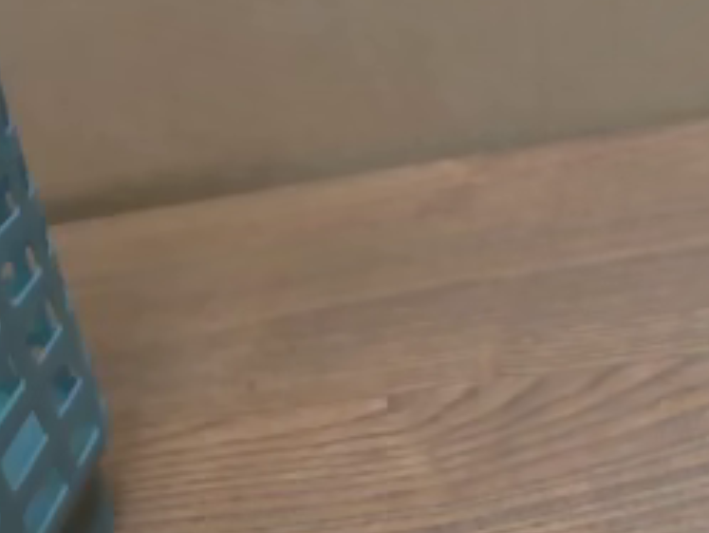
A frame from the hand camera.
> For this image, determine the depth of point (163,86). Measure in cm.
65.6 cm.
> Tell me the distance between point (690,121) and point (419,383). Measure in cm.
29.8 cm.
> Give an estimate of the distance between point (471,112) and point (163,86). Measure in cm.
21.1 cm.
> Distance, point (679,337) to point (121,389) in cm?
27.2 cm.
